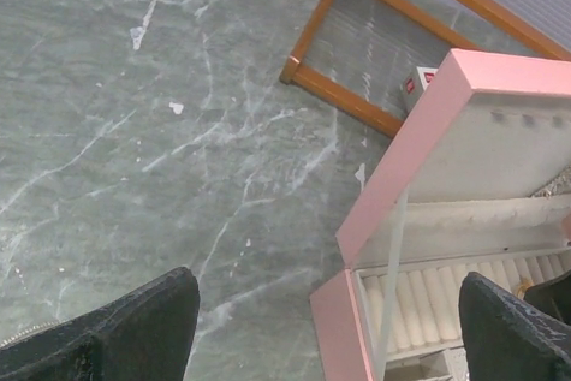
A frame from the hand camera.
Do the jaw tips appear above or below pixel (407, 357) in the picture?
The jaw tips appear above pixel (407, 357) in the picture.

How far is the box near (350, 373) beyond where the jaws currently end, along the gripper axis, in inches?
I'd say 3 in.

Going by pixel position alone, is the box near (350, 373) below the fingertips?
Yes.

